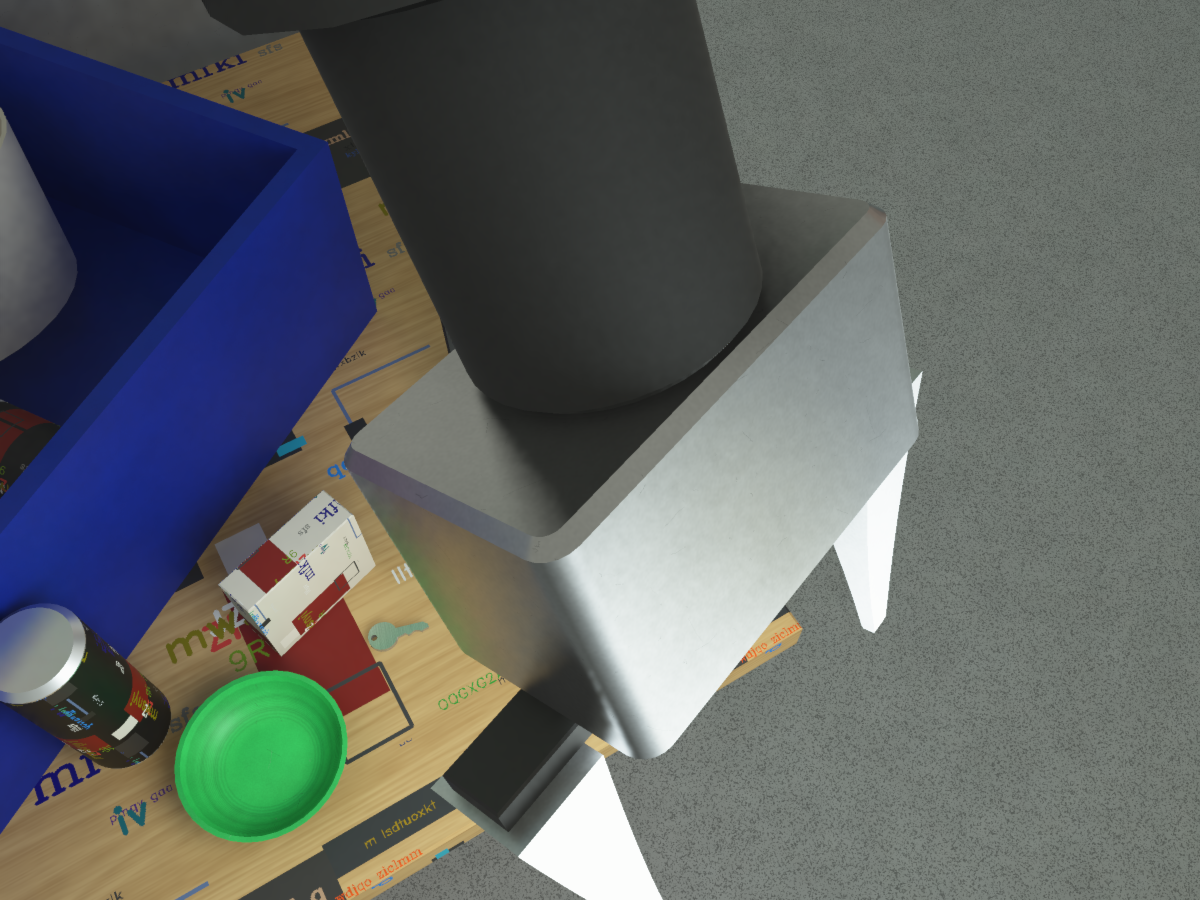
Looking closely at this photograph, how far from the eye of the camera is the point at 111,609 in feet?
2.105

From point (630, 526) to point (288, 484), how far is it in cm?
62.1

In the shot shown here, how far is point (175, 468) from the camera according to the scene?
649mm

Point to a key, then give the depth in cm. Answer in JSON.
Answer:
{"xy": [391, 634], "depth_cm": 68.0}

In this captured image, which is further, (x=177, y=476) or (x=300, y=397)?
(x=300, y=397)

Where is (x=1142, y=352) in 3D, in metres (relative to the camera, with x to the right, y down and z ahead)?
(0.793, -0.143, 1.570)

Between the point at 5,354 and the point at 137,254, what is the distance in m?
0.151

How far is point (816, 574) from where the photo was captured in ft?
4.566

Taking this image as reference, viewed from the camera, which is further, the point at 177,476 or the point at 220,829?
the point at 177,476

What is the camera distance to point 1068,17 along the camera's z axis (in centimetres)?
195.2

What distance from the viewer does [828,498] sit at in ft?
0.655

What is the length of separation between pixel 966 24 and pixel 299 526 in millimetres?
1753

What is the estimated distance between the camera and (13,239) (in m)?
0.705

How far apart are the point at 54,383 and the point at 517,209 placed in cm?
74.6

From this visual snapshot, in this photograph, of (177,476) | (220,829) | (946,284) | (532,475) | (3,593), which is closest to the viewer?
(532,475)

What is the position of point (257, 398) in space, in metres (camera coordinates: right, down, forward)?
(-0.225, -0.034, 0.705)

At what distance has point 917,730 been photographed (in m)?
1.287

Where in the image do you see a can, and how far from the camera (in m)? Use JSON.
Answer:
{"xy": [79, 687], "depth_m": 0.546}

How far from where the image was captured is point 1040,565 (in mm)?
1397
